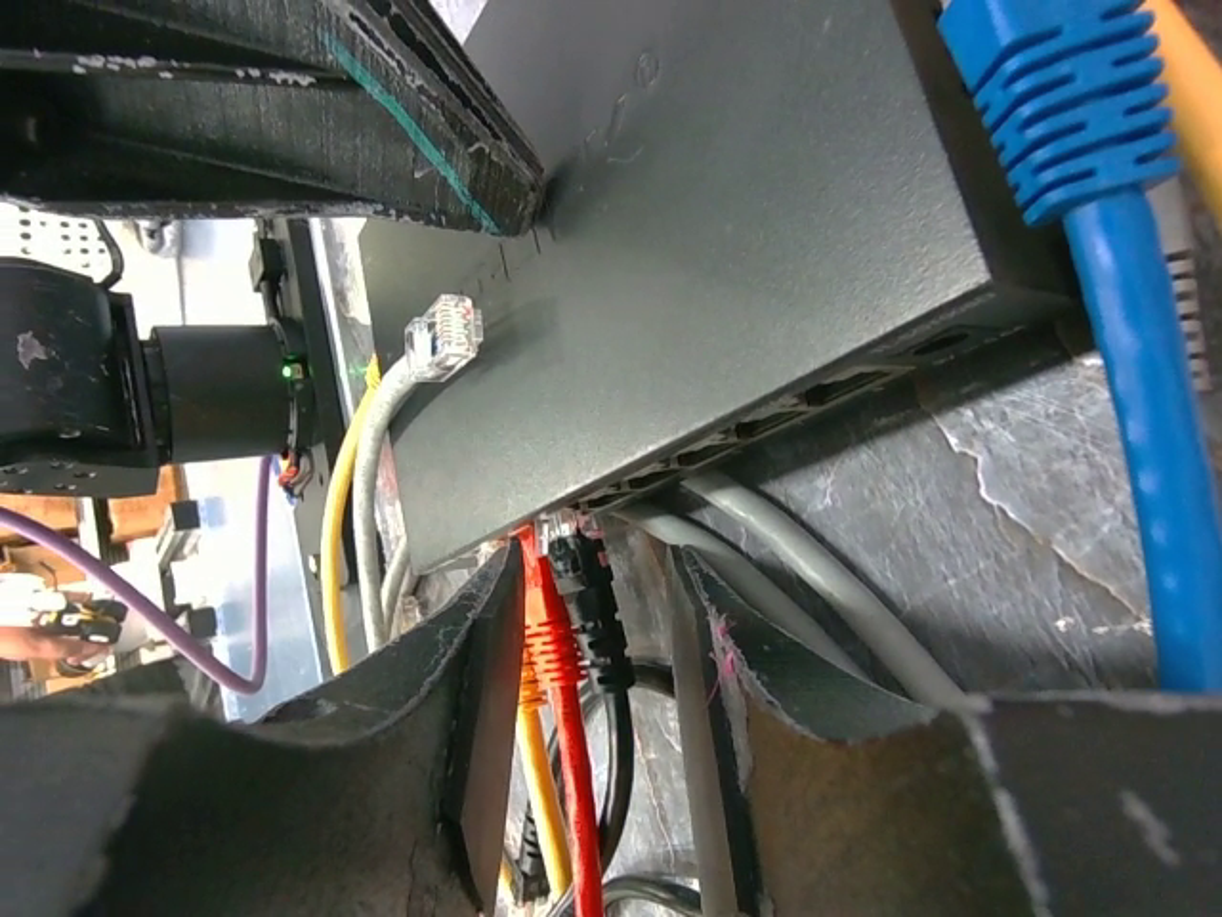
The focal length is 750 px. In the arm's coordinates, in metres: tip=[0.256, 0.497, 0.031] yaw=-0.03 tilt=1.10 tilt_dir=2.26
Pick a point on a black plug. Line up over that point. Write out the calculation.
Black plug: pixel (587, 574)
Where the gripper would land: (597, 564)
Error right in the picture ≈ -0.002 m
Error up in the picture ≈ -0.002 m
Picture right, in the arm's axes = (cos(yaw), sin(yaw)) = (cos(-0.03), sin(-0.03)) = (1.000, -0.030)
Picture up, in the arm's axes = (-sin(yaw), cos(yaw)) = (0.030, 1.000)
Move = error right × picture right + error up × picture up = -0.002 × (1.000, -0.030) + (-0.002) × (0.030, 1.000) = (-0.002, -0.002) m
Goal = tip + move = (0.256, 0.497) + (-0.002, -0.002) = (0.254, 0.495) m
Distance to move = √((-0.002)² + (-0.002)²) = 0.003 m
Lined up before moving (within 0.02 m)? 0.003 < 0.02, so yes
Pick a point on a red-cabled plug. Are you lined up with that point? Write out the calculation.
Red-cabled plug: pixel (548, 660)
Where the gripper would land: (597, 564)
Error right in the picture ≈ -0.011 m
Error up in the picture ≈ -0.022 m
Picture right, in the arm's axes = (cos(yaw), sin(yaw)) = (cos(-0.03), sin(-0.03)) = (1.000, -0.030)
Picture up, in the arm's axes = (-sin(yaw), cos(yaw)) = (0.030, 1.000)
Move = error right × picture right + error up × picture up = -0.011 × (1.000, -0.030) + (-0.022) × (0.030, 1.000) = (-0.012, -0.022) m
Goal = tip + move = (0.256, 0.497) + (-0.012, -0.022) = (0.244, 0.475) m
Distance to move = √((-0.012)² + (-0.022)²) = 0.025 m
Lined up (within 0.02 m)? 0.025 ≥ 0.02, so no
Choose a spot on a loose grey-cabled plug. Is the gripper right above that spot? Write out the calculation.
Loose grey-cabled plug: pixel (440, 329)
Where the gripper would land: (597, 564)
Error right in the picture ≈ -0.024 m
Error up in the picture ≈ 0.046 m
Picture right, in the arm's axes = (cos(yaw), sin(yaw)) = (cos(-0.03), sin(-0.03)) = (1.000, -0.030)
Picture up, in the arm's axes = (-sin(yaw), cos(yaw)) = (0.030, 1.000)
Move = error right × picture right + error up × picture up = -0.024 × (1.000, -0.030) + 0.046 × (0.030, 1.000) = (-0.023, 0.047) m
Goal = tip + move = (0.256, 0.497) + (-0.023, 0.047) = (0.233, 0.544) m
Distance to move = √((-0.023)² + 0.047²) = 0.052 m
Lined up (within 0.02 m)? 0.052 ≥ 0.02, so no
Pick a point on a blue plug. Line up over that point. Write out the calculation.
Blue plug: pixel (1041, 96)
Where the gripper would land: (597, 564)
Error right in the picture ≈ 0.085 m
Error up in the picture ≈ 0.063 m
Picture right, in the arm's axes = (cos(yaw), sin(yaw)) = (cos(-0.03), sin(-0.03)) = (1.000, -0.030)
Picture up, in the arm's axes = (-sin(yaw), cos(yaw)) = (0.030, 1.000)
Move = error right × picture right + error up × picture up = 0.085 × (1.000, -0.030) + 0.063 × (0.030, 1.000) = (0.087, 0.060) m
Goal = tip + move = (0.256, 0.497) + (0.087, 0.060) = (0.343, 0.557) m
Distance to move = √(0.087² + 0.060²) = 0.106 m
Lined up before moving (within 0.02 m)? 0.106 ≥ 0.02, so no
